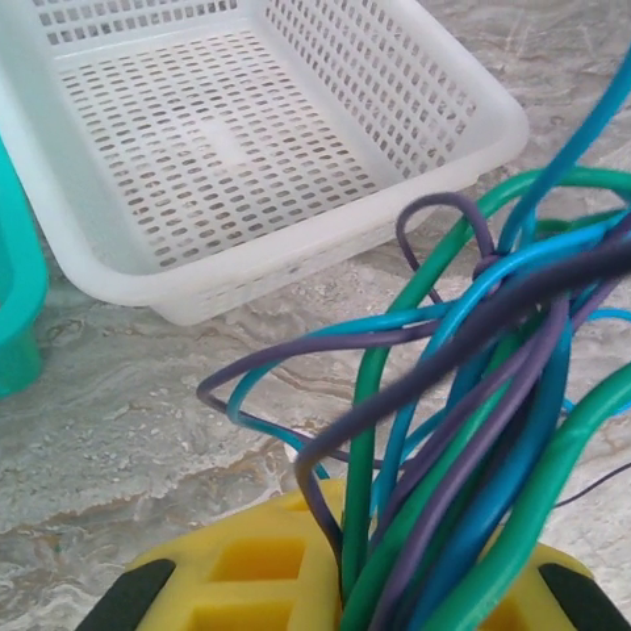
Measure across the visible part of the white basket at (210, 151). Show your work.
Real size ≈ 24.2 cm
Opposite edges: (15, 162), (502, 162)
Apparent size = 502 − 15 = 487 px
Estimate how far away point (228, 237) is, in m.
0.35
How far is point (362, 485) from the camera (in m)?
0.07
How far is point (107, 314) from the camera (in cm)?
32.0
